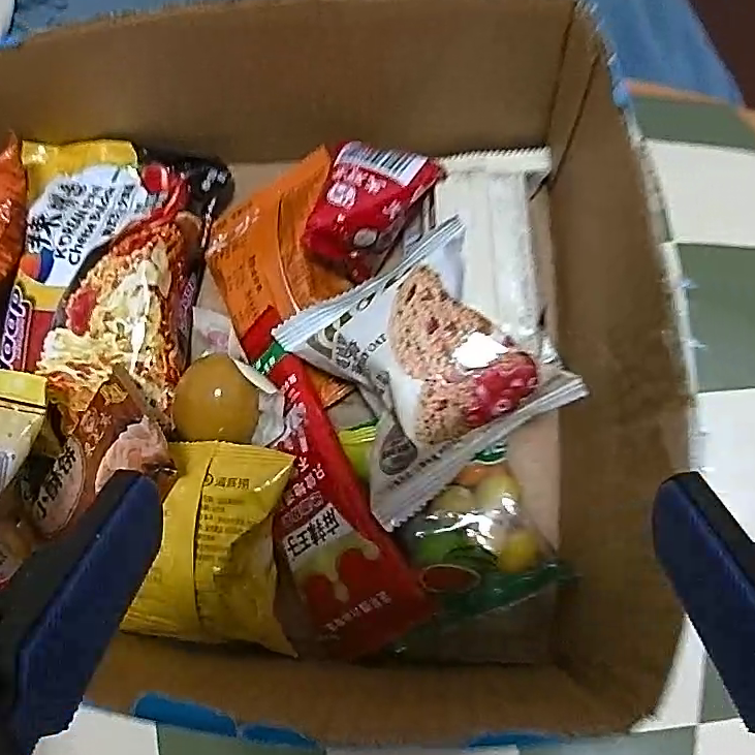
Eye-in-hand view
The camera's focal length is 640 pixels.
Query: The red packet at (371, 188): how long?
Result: 5.6 centimetres.
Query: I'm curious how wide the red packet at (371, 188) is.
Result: 3.8 centimetres.
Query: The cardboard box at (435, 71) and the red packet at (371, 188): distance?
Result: 6.0 centimetres.
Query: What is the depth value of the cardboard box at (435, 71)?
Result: 26.3 centimetres.
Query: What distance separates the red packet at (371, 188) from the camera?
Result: 25.4 centimetres.
